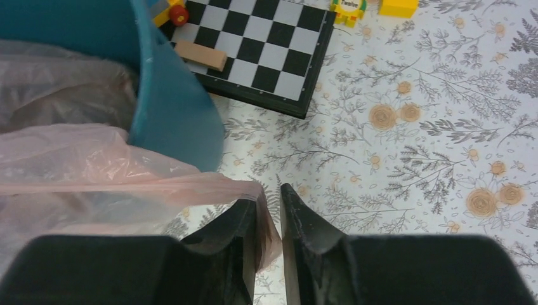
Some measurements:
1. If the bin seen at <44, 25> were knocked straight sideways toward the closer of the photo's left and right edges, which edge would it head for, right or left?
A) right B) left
B)
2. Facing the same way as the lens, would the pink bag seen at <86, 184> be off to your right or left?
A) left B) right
A)
